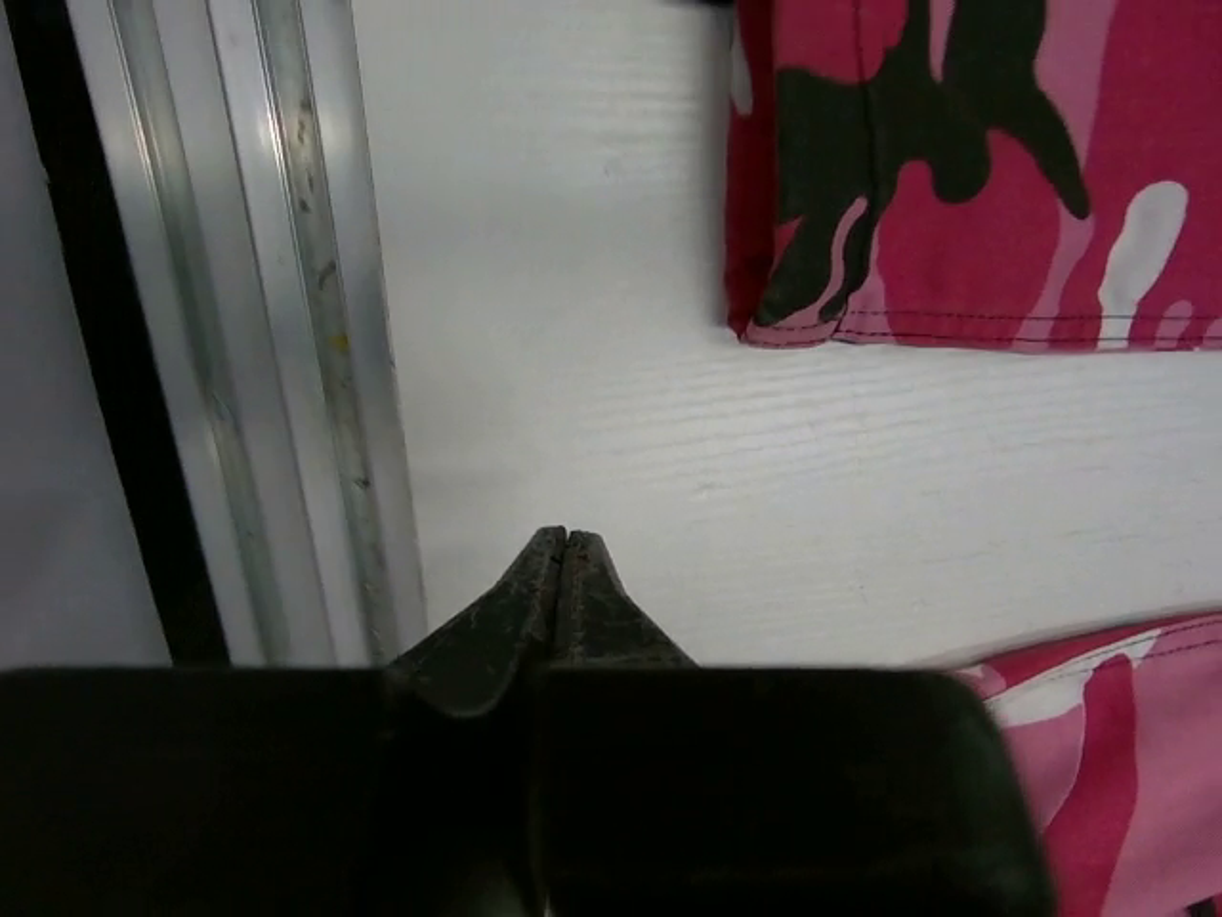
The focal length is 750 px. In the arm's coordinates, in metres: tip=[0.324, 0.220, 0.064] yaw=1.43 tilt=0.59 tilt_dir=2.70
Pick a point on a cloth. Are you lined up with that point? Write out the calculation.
Cloth: pixel (969, 172)
Where the gripper would land: (540, 469)
Offset right in the picture ≈ 0.101 m
Offset up in the picture ≈ 0.073 m
Picture right, in the arm's axes = (cos(yaw), sin(yaw)) = (cos(1.43), sin(1.43)) = (0.140, 0.990)
Picture up, in the arm's axes = (-sin(yaw), cos(yaw)) = (-0.990, 0.140)
Move = offset right × picture right + offset up × picture up = 0.101 × (0.140, 0.990) + 0.073 × (-0.990, 0.140) = (-0.058, 0.110) m
New position = tip + move = (0.324, 0.220) + (-0.058, 0.110) = (0.266, 0.330) m
Length of the move = √((-0.058)² + 0.110²) = 0.124 m
Lined up (within 0.02 m)? 0.124 ≥ 0.02, so no
